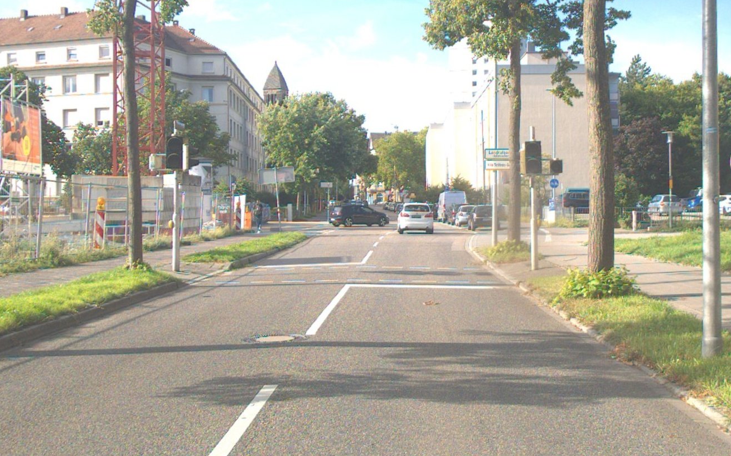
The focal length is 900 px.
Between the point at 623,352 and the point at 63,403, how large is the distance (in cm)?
561

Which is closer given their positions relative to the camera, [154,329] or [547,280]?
[154,329]

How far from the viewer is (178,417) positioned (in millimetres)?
6997

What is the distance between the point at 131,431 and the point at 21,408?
1.49 metres

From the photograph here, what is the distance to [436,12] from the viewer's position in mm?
27453

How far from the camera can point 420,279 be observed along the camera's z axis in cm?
2047

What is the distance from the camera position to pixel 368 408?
7.16 metres

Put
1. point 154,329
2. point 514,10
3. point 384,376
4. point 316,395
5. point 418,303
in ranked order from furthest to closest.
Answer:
point 514,10 > point 418,303 > point 154,329 > point 384,376 > point 316,395

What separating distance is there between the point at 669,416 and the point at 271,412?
3066mm

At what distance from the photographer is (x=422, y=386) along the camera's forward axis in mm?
8045

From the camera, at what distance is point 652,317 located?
1138cm

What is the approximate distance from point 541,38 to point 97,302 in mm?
16642

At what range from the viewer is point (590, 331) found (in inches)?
452

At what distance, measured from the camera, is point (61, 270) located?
22.1 metres

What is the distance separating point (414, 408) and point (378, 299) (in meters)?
8.74

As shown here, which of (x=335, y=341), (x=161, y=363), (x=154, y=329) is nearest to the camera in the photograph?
(x=161, y=363)

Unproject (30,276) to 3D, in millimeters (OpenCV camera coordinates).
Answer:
(-7168, 995, 19805)

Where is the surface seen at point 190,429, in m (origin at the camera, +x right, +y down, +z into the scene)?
(-1.26, 1.39, 6.64)

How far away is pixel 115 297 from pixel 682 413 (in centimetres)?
1049

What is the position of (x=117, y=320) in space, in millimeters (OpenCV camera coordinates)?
(-3647, 1311, 13570)

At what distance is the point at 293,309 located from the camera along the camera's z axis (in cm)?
1447

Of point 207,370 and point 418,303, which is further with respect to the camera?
point 418,303

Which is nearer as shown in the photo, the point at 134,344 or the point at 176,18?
the point at 134,344
